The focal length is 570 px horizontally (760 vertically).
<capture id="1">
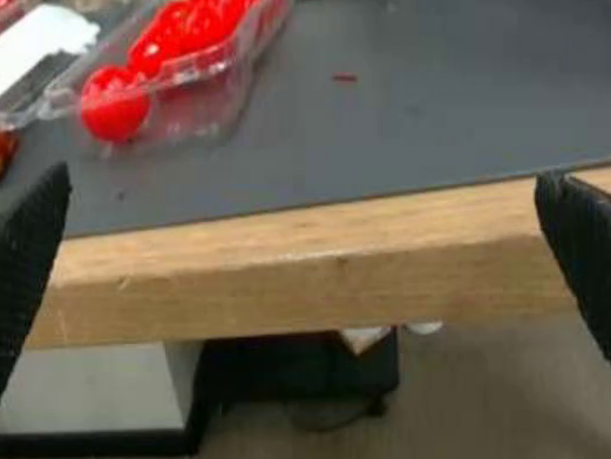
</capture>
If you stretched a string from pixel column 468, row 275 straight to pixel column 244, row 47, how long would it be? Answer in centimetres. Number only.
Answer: 13.5
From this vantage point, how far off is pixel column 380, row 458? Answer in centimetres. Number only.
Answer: 111.5
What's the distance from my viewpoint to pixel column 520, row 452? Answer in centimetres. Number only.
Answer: 107.5
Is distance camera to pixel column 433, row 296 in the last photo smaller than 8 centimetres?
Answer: No
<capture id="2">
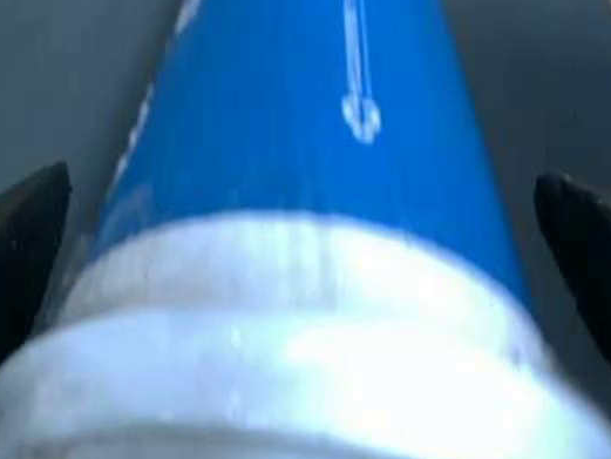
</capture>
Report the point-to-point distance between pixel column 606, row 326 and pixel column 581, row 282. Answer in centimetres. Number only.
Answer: 0.8
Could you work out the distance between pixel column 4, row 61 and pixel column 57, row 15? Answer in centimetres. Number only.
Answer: 2.0
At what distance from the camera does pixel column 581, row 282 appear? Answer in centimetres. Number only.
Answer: 11.5
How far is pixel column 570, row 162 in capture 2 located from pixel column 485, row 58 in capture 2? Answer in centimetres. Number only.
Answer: 3.6
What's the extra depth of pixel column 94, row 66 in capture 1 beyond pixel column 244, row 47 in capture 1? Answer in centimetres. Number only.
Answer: 4.2
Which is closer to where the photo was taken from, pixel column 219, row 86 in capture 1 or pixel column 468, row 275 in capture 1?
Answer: pixel column 468, row 275 in capture 1
